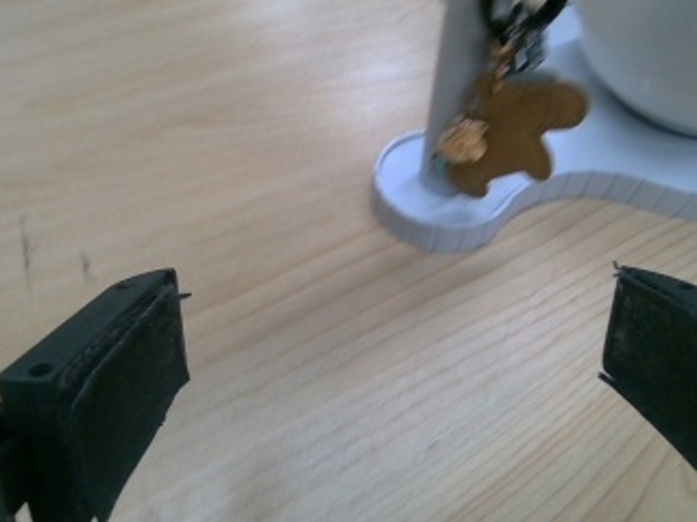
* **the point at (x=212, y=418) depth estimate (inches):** 6.0
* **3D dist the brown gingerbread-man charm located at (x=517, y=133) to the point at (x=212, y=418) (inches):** 5.4
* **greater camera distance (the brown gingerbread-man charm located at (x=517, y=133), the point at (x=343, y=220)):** point at (x=343, y=220)
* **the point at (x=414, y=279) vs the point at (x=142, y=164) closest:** point at (x=414, y=279)
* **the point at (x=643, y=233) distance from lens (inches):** 7.9
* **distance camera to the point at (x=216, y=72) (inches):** 10.3
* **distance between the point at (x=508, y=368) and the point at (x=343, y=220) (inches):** 3.4
